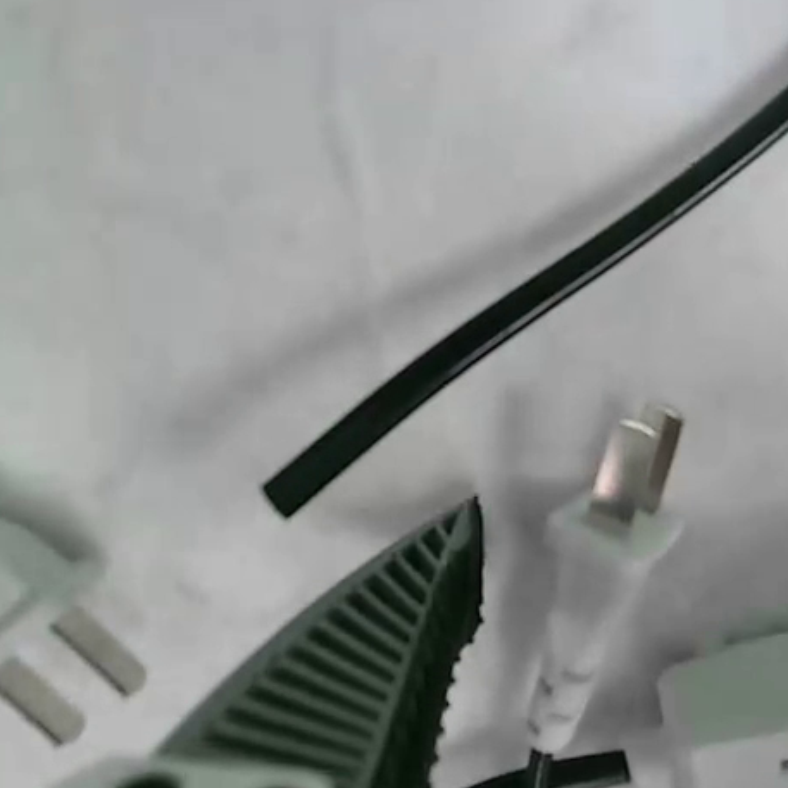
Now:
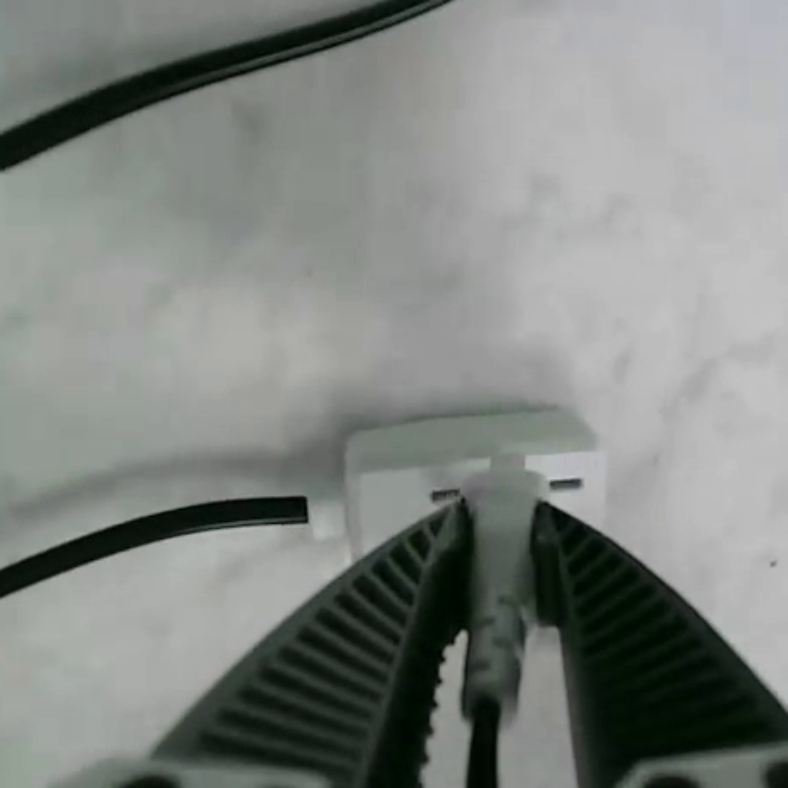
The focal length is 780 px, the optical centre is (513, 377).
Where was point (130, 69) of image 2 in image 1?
[388, 305]
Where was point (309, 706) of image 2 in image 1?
on the gripper
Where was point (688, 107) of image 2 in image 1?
out of view
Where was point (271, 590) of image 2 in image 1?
out of view
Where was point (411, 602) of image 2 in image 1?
on the gripper
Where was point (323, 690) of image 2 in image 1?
on the gripper
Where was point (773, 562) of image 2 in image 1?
out of view
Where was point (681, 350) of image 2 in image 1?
out of view
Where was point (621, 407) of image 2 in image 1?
out of view
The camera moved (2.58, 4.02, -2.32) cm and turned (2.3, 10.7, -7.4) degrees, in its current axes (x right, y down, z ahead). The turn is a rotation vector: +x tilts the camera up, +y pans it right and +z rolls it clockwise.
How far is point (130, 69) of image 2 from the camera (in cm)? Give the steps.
Same point in image 1: (388, 305)
Lens distortion: small
Without the rotation = (388, 305) rotated by (-2.3, -10.7, 7.4) degrees = (242, 308)
Shift in y = 308 - 69 = 239 px
Pixels from centre = 308 - 377 = -69 px
Depth = (focal length * move down - pixels from centre * move ahead) / shift = (780 * 4.02 - (-69) * (-2.32)) / 239 = (3135.6 - 160.08) / 239 = 2975.52 / 239 = 12.4 cm
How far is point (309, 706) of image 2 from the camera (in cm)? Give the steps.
Same point in image 1: it moves with the camera, so can't triangulate
Depth ~ 8.5 cm
